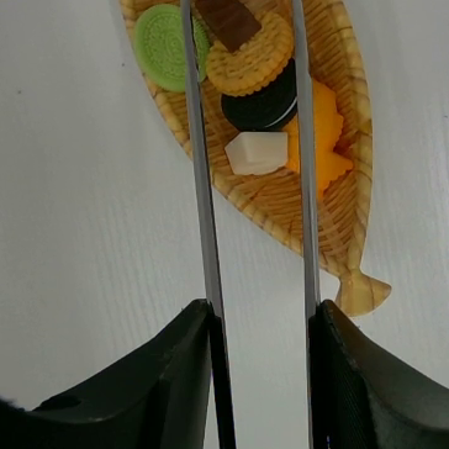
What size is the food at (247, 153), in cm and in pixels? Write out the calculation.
True span ≈ 3.2 cm
Edges: (226, 153), (286, 153)
Span in pixels = 286 - 226 = 60 px
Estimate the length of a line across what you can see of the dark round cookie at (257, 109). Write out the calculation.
True span ≈ 3.7 cm
Edges: (231, 123), (295, 89)
Span in pixels = √((295 - 231)² + (123 - 89)²) = 72 px
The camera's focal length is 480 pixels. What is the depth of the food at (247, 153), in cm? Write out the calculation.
Distance = focal length × true span / span in pixels = 480 × 3.2 / 60 = 25.6 cm
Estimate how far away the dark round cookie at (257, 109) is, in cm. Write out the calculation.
Distance = focal length × true span / span in pixels = 480 × 3.7 / 72 = 24.7 cm
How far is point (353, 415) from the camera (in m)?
0.09
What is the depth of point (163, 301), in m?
0.30
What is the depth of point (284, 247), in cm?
29.5
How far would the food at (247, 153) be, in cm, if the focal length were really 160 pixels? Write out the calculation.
Distance = focal length × true span / span in pixels = 160 × 3.2 / 60 = 8.5 cm
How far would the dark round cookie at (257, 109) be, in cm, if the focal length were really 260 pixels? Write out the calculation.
Distance = focal length × true span / span in pixels = 260 × 3.7 / 72 = 13.4 cm
